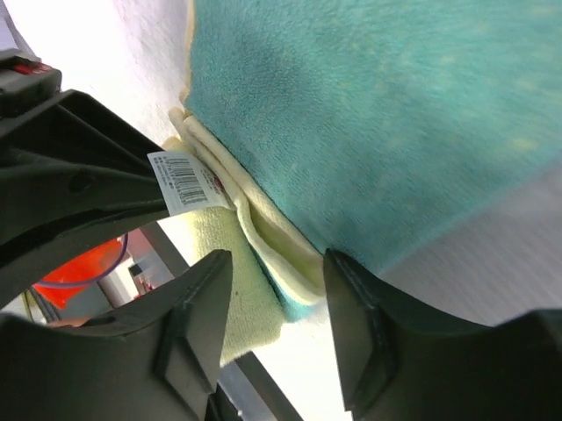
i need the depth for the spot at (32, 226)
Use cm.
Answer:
around 10.5 centimeters
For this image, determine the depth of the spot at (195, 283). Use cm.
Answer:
around 10.0 centimeters
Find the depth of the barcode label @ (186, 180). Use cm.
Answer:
around 15.6 centimeters
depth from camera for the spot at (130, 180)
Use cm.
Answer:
around 13.6 centimeters
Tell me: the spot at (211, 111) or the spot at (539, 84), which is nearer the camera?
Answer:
the spot at (539, 84)
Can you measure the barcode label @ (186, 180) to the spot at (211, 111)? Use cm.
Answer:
around 3.5 centimeters
